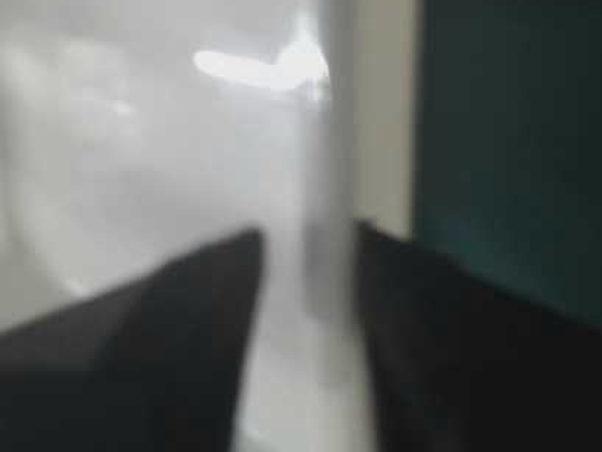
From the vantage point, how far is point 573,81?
0.490 ft

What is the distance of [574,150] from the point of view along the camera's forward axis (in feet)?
0.502

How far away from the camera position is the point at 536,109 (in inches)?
6.17

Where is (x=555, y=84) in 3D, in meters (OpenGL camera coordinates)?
(0.040, 0.022, -0.152)

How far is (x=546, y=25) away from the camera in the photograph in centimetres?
15.0

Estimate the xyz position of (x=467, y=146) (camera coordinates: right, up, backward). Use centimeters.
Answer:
(3.0, 1.4, -17.1)

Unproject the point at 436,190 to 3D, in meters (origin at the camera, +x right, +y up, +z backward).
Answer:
(0.025, 0.007, -0.181)

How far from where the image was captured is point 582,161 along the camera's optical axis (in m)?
0.152

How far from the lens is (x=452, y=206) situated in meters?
0.178

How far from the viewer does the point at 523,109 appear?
6.26 inches

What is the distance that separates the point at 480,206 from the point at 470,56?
0.027 m

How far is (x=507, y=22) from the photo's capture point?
0.156m

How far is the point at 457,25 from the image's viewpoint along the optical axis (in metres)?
0.165
